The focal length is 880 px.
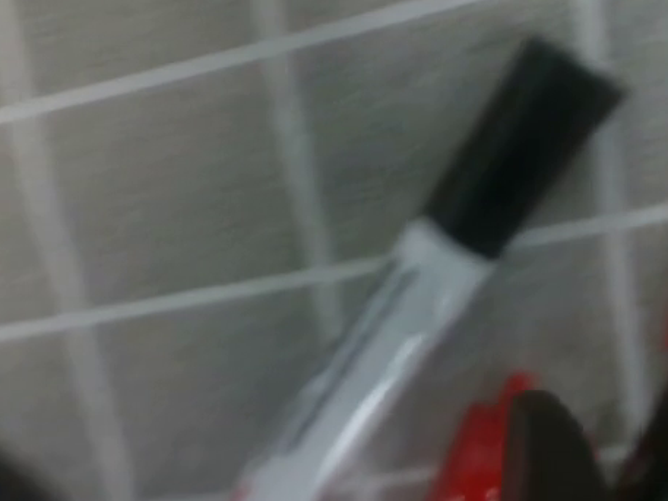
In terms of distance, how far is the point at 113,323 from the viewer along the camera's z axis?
0.18 meters

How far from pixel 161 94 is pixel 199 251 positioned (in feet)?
0.10

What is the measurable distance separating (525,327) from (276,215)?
5.0 centimetres

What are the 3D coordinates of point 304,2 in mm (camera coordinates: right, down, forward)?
(-5, -43, 156)

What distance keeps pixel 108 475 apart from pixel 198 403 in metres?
0.03

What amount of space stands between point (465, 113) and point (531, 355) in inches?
1.77

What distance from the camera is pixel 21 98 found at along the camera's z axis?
0.17 m

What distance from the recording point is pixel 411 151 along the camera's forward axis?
156 millimetres

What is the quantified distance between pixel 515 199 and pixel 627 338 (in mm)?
34

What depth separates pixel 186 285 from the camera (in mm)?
171

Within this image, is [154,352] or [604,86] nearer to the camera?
[604,86]

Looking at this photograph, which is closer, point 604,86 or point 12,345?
point 604,86

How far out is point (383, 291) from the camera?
5.92 inches

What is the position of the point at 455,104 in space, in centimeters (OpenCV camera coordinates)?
(2.1, -2.5, 15.2)

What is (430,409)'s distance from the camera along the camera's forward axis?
0.540ft

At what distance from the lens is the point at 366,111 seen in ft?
0.51

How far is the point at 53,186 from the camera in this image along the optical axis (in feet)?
0.57

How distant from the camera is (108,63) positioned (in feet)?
0.54

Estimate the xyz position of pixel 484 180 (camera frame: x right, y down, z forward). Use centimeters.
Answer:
(2.4, -1.1, 14.3)

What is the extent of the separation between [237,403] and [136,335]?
2.4 cm
